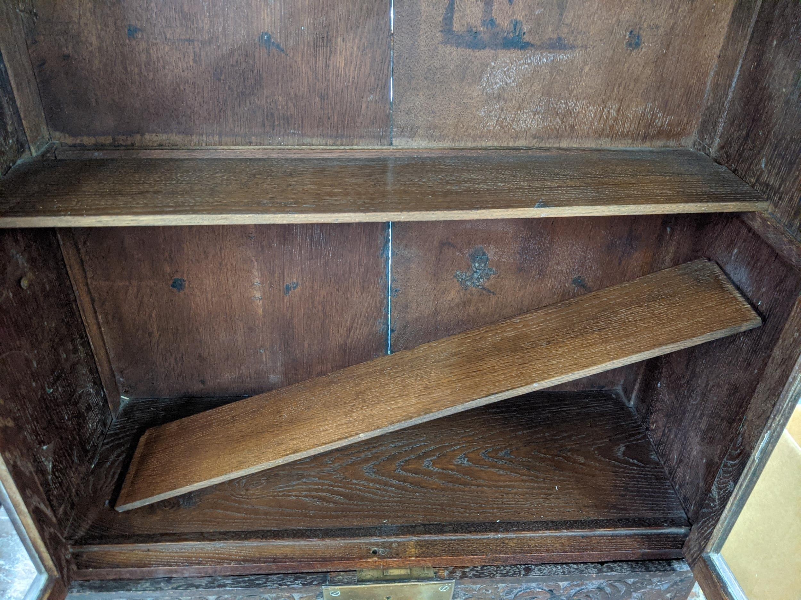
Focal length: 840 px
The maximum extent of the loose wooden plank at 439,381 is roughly 80 centimetres.
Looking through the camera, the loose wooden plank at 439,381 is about 104 centimetres away.
